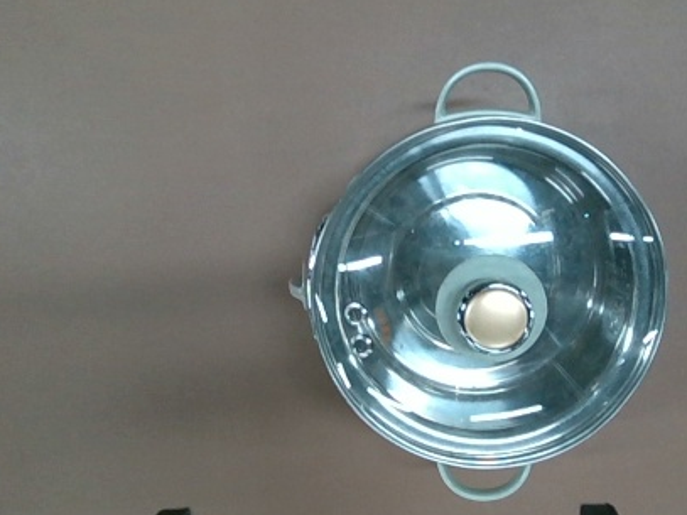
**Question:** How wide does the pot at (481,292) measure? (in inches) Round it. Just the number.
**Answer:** 9

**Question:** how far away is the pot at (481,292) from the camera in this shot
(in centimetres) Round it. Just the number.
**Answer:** 39

